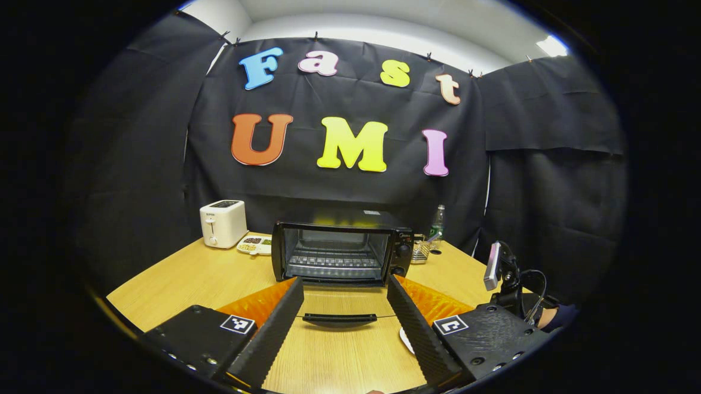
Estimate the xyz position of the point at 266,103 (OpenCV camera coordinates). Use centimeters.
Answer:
(-42.2, -53.6, 78.9)

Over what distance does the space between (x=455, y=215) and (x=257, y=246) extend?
0.982 meters

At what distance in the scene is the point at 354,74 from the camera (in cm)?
85.9

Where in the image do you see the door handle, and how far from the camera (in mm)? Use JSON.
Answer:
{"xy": [340, 320], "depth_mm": 285}

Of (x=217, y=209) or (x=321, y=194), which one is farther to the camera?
(x=321, y=194)

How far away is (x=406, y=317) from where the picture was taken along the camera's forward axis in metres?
0.095

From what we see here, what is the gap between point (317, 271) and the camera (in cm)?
44.0

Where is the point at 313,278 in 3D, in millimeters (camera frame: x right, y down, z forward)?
(-91, 227, 423)

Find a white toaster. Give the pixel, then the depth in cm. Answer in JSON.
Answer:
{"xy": [223, 223], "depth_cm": 51.2}

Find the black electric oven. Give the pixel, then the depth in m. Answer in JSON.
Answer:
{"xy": [340, 251], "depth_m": 0.564}

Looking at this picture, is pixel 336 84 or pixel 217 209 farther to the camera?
pixel 336 84

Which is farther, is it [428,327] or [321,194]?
[321,194]

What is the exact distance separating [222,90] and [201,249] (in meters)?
0.897

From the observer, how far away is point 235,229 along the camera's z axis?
1.900 ft

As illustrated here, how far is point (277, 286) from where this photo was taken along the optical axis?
0.123m

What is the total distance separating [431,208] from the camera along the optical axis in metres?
0.945

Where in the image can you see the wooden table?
(196, 276)

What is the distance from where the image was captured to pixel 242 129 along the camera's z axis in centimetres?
76.8

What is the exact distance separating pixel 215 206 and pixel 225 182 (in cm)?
29.4

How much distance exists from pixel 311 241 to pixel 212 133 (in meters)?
0.780

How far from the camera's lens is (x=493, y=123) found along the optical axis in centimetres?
91.5
